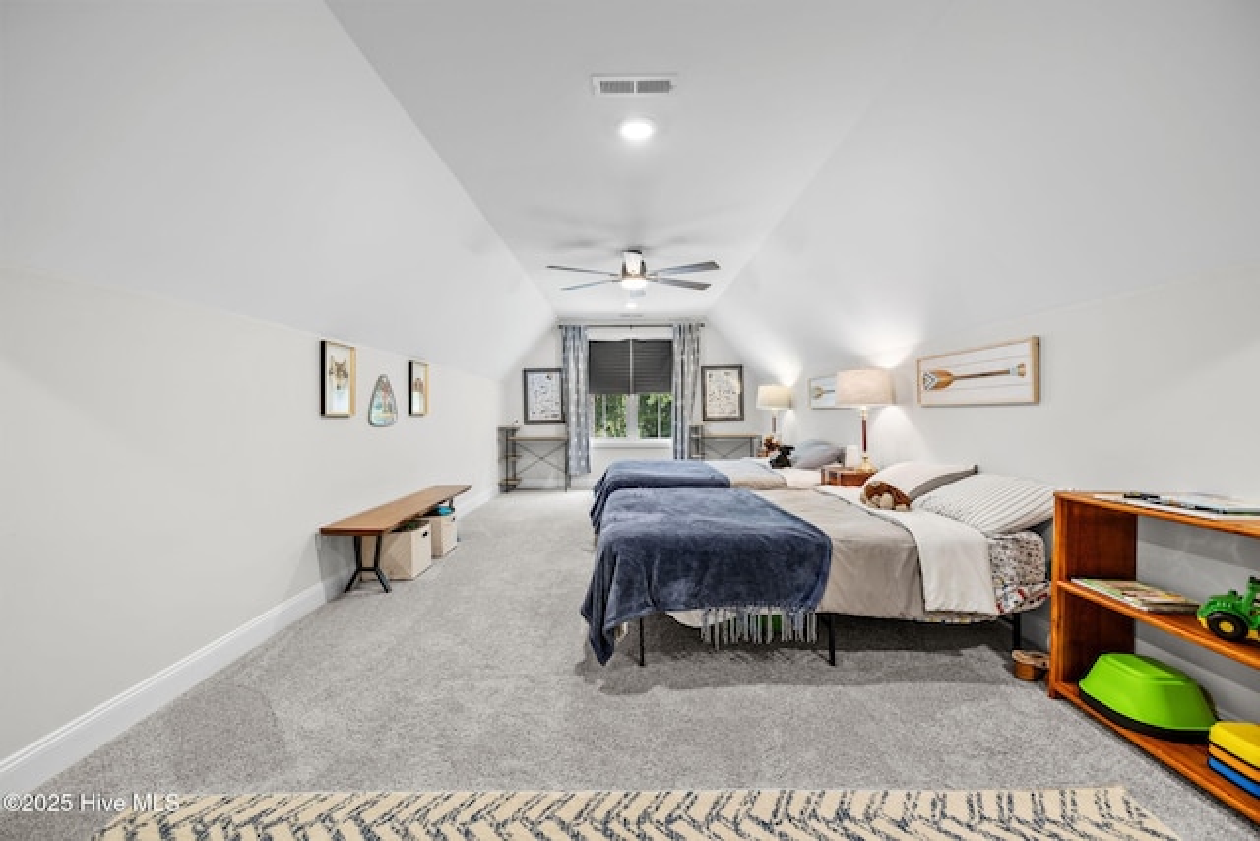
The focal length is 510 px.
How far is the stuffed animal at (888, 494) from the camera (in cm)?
305.1
